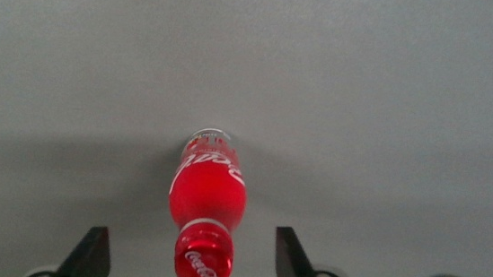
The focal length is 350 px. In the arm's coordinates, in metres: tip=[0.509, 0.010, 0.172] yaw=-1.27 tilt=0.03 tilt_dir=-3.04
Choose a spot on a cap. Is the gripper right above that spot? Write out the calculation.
Cap: pixel (203, 259)
Where the gripper would land: (194, 195)
Offset right in the image ≈ 0.006 m
Offset up in the image ≈ -0.017 m
Image right, in the arm's axes = (cos(yaw), sin(yaw)) = (cos(-1.27), sin(-1.27)) = (0.296, -0.955)
Image up, in the arm's axes = (-sin(yaw), cos(yaw)) = (0.955, 0.296)
Move = offset right · image right + offset up · image up = 0.006 · (0.296, -0.955) + (-0.017) · (0.955, 0.296) = (-0.014, -0.011) m
Target = tip + move = (0.509, 0.010) + (-0.014, -0.011) = (0.495, -0.001) m
Distance to move = √((-0.014)² + (-0.011)²) = 0.018 m
Lined up (within 0.02 m)? 0.018 < 0.02, so yes
